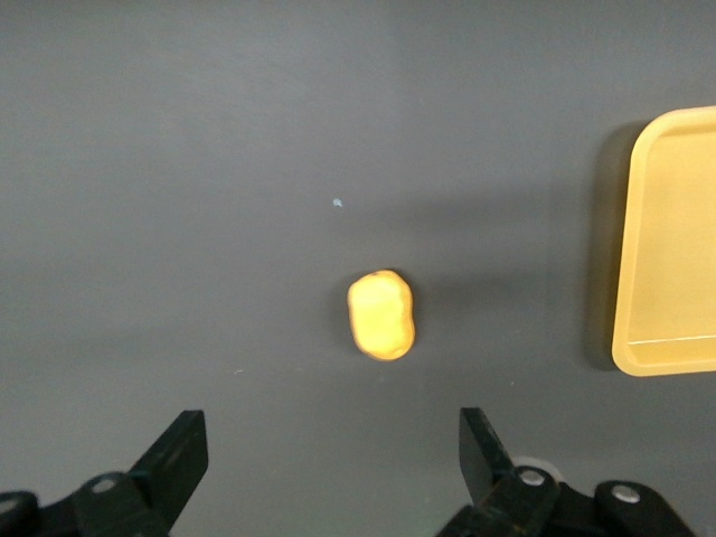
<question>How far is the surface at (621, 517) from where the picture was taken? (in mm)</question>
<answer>90 millimeters.</answer>
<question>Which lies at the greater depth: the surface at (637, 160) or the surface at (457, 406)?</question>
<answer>The surface at (457, 406).</answer>
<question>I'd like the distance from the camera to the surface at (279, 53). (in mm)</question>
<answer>378 millimeters.</answer>
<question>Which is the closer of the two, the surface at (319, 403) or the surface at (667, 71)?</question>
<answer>The surface at (667, 71).</answer>
